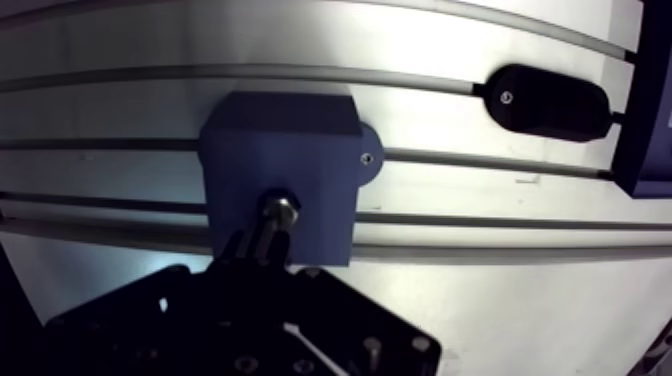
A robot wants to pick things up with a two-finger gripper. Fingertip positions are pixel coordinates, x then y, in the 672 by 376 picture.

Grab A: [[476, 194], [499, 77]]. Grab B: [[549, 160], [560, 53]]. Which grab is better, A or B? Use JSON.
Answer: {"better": "B", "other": "slips"}

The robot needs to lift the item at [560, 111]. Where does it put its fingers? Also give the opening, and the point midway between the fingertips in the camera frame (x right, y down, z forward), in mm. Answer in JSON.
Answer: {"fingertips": [[541, 150], [562, 63]], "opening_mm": 63, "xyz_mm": [148, -60, 221]}

